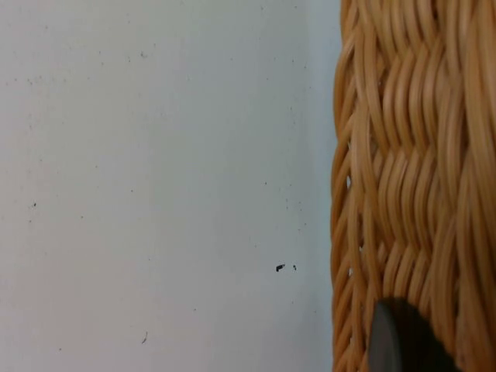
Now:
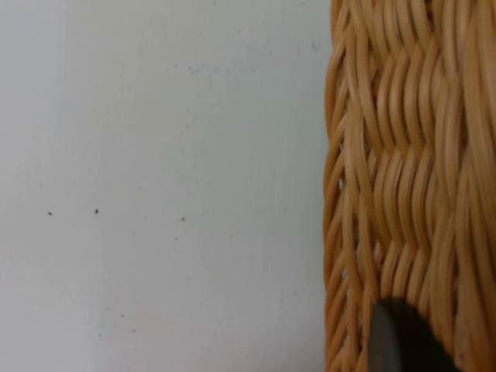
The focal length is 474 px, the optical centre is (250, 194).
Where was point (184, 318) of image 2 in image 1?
[45, 286]
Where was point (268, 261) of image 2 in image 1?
[119, 235]
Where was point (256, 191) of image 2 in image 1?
[100, 177]
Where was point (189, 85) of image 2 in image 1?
[27, 95]
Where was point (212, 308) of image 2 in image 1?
[70, 277]
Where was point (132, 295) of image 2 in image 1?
out of view
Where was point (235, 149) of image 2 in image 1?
[76, 144]
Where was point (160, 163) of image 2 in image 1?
[6, 160]
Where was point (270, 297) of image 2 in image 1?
[124, 265]
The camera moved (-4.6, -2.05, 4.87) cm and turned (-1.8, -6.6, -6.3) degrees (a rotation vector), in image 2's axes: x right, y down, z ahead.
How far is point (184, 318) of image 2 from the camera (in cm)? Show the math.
Same point in image 1: (45, 286)
Lens distortion: small
Corrected for the turn = (45, 286) rotated by (1.8, 6.6, 6.3) degrees = (100, 248)
Parallax in x = 100 − 184 = -84 px
Pixels from centre = 100 − 250 = -150 px
Depth = (focal length × move right − pixels from centre × move ahead) / parallax = (474 × (-4.6) − (-150) × 4.87) / (-84) = (-2180.4 − (-730.5)) / (-84) = -1449.9 / (-84) = 17.3 cm
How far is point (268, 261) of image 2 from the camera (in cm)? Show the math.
Same point in image 1: (119, 235)
Lens distortion: small
Corrected for the turn = (119, 235) rotated by (1.8, 6.6, 6.3) degrees = (174, 208)
Parallax in x = 174 − 268 = -94 px
Pixels from centre = 174 − 250 = -76 px
Depth = (focal length × move right − pixels from centre × move ahead) / parallax = (474 × (-4.6) − (-76) × 4.87) / (-94) = (-2180.4 − (-370.12)) / (-94) = -1810.28 / (-94) = 19.3 cm
